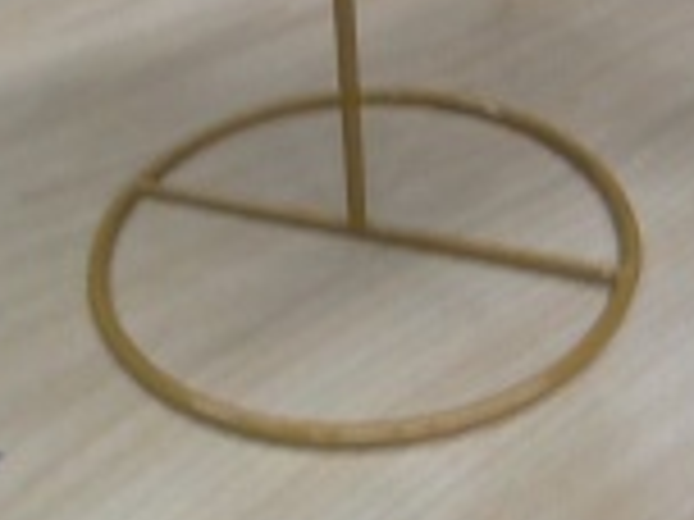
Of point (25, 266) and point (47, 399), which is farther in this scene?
point (25, 266)

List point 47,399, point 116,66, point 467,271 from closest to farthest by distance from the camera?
point 47,399
point 467,271
point 116,66

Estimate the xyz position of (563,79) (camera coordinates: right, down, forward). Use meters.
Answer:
(0.079, -0.066, 0.361)

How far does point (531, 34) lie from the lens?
389 millimetres

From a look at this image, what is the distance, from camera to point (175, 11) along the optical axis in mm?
428

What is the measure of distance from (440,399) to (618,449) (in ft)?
0.142

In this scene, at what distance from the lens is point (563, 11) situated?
0.404m

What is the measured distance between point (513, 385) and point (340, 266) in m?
0.066

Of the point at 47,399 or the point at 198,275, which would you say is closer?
the point at 47,399

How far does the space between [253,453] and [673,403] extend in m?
0.102

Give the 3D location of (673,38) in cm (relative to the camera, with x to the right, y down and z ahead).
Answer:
(12.6, -8.6, 37.9)

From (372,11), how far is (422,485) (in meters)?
0.244

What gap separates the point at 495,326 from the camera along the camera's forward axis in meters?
0.265

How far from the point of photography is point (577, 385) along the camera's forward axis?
24.8cm

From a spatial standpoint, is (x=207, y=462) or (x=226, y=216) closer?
(x=207, y=462)

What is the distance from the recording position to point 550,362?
254mm

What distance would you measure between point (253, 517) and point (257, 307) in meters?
0.068

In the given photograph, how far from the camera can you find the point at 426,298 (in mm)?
275

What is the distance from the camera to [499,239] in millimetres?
292

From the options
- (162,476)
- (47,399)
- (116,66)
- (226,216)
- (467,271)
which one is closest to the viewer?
(162,476)

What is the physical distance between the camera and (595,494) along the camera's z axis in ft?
0.733

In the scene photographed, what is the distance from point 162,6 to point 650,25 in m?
0.208

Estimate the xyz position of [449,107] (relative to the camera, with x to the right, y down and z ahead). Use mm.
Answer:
(36, -54, 349)
